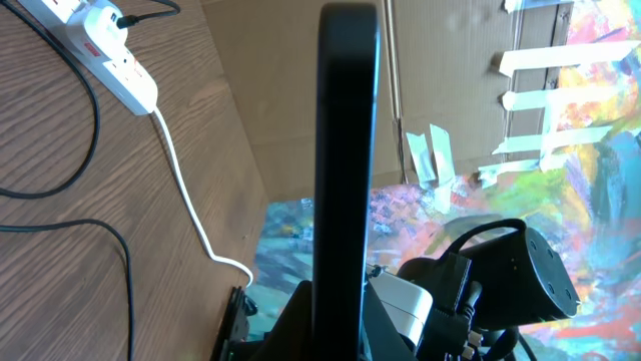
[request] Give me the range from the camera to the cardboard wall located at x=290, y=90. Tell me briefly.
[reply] The camera is 0.874m from the cardboard wall located at x=290, y=90.
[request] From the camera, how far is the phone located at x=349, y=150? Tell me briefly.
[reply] The camera is 0.053m from the phone located at x=349, y=150.
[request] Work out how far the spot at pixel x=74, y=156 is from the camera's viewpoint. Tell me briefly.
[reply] Somewhere near 0.361m.
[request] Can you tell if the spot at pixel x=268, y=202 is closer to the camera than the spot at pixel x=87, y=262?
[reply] no
